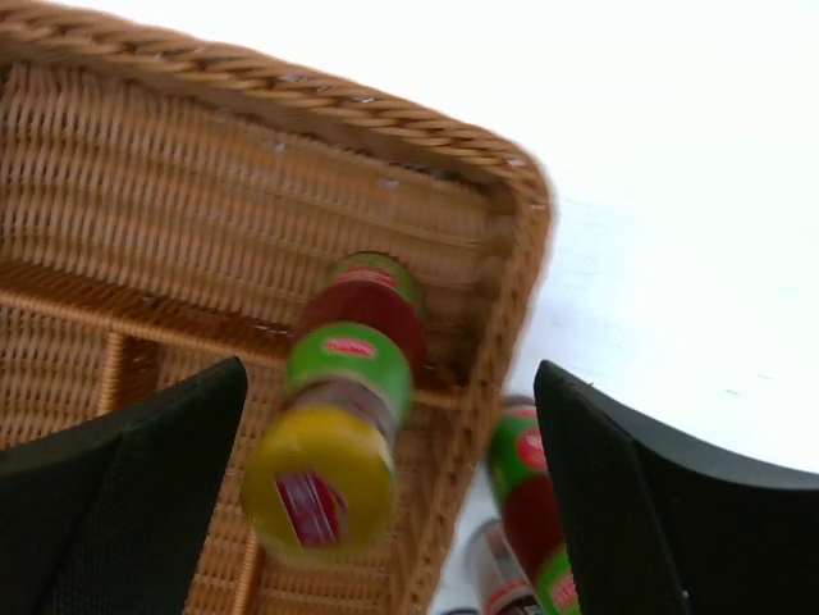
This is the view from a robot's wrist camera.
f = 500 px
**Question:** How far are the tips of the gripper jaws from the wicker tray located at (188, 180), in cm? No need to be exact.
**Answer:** 19 centimetres

